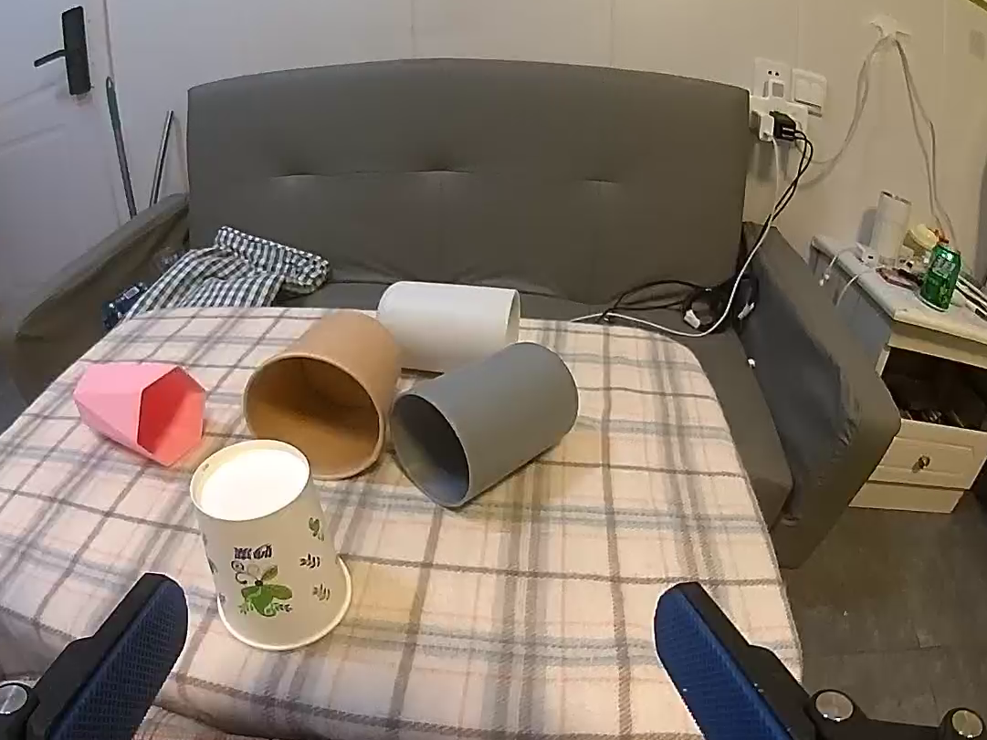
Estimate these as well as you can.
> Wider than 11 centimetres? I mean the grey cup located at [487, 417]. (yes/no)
no
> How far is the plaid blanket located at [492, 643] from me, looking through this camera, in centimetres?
Approximately 25.0 centimetres.
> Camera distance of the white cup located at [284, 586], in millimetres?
Looks like 230 millimetres.
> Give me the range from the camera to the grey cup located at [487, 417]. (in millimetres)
Estimated at 298 millimetres.
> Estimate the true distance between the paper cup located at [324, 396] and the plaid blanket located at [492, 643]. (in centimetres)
approx 22.3 centimetres
